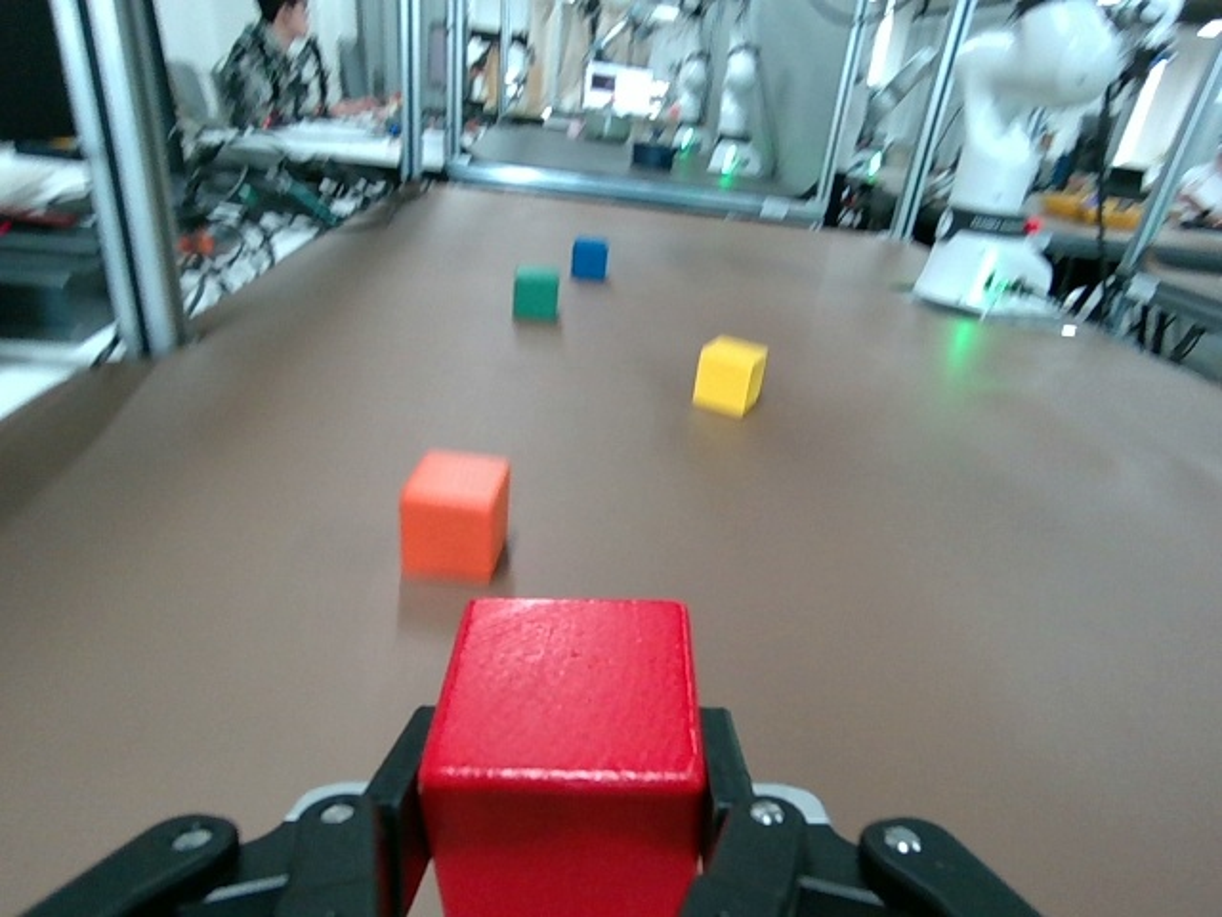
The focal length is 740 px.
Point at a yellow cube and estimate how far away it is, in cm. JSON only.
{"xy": [732, 362], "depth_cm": 64.3}
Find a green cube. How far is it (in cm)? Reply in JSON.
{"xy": [537, 287], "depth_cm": 83.0}
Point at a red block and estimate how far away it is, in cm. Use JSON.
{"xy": [562, 772], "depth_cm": 12.1}
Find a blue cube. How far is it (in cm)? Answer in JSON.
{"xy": [587, 249], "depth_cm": 105.1}
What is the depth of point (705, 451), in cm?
58.3
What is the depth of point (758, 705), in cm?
34.2
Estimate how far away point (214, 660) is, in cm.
32.9
